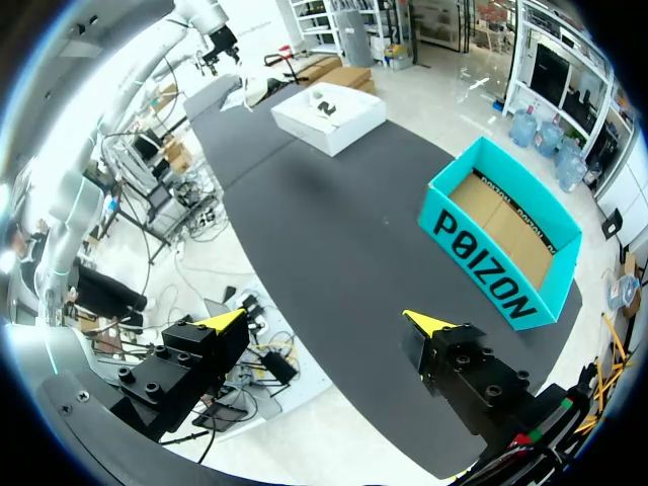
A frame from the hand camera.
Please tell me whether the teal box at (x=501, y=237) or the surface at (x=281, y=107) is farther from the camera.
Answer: surface at (x=281, y=107)
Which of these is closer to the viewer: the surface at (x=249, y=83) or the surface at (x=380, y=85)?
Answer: surface at (x=249, y=83)
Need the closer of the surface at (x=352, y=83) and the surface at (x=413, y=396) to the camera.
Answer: surface at (x=413, y=396)
